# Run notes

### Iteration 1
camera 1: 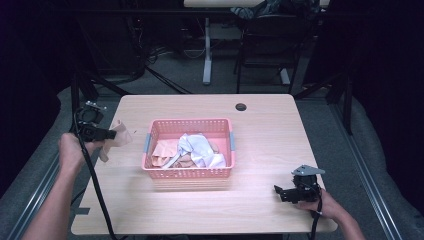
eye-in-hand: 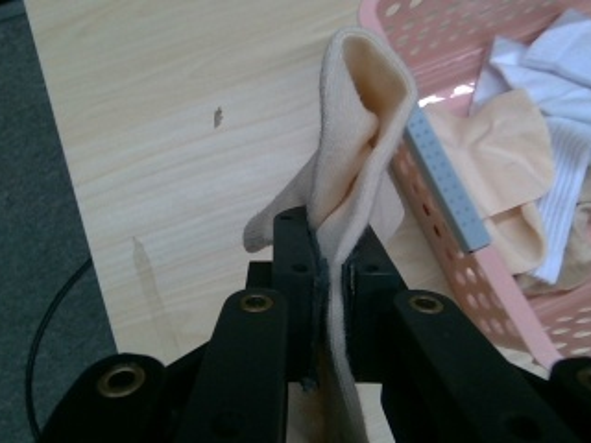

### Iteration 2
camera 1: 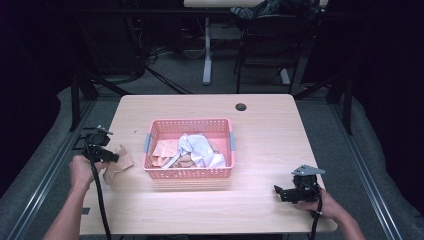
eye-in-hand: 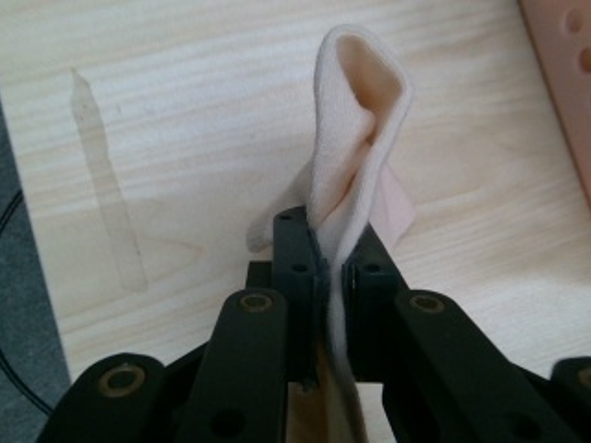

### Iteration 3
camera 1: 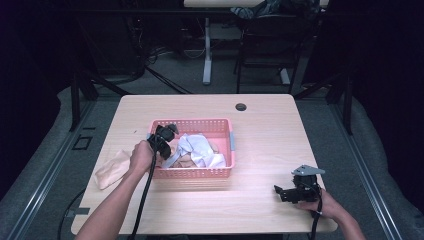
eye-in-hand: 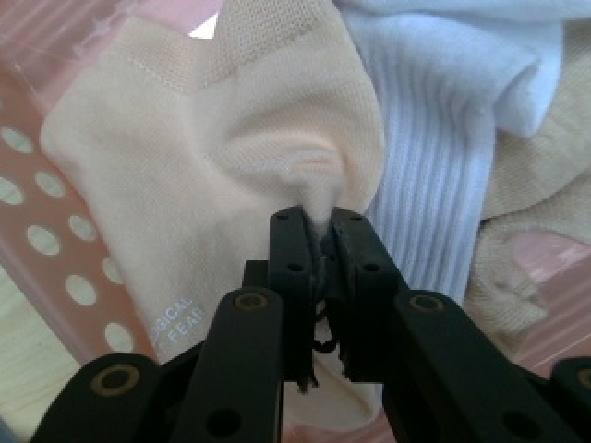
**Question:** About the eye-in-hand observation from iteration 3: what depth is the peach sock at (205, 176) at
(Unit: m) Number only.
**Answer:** 0.108

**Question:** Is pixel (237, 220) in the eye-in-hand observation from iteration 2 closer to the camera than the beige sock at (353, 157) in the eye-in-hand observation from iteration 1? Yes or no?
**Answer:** no

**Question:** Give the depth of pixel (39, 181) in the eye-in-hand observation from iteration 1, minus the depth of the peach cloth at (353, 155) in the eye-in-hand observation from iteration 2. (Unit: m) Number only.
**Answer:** 0.853

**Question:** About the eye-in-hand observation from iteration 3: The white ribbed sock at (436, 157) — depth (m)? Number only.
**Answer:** 0.098

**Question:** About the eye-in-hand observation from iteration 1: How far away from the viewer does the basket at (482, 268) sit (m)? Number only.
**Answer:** 0.182

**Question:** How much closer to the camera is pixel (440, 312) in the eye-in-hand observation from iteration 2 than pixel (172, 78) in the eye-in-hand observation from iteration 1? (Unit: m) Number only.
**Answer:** 0.223

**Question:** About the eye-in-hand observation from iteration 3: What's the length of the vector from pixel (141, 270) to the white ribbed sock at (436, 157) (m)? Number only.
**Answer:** 0.080

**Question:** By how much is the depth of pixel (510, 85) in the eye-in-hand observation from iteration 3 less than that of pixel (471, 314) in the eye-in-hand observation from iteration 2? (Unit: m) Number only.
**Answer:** 0.084

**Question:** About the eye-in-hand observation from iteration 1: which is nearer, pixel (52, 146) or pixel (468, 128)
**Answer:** pixel (468, 128)

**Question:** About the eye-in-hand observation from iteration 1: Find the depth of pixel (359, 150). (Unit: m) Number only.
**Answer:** 0.096

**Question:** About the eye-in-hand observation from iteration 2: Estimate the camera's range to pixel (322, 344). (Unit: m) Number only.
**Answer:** 0.087

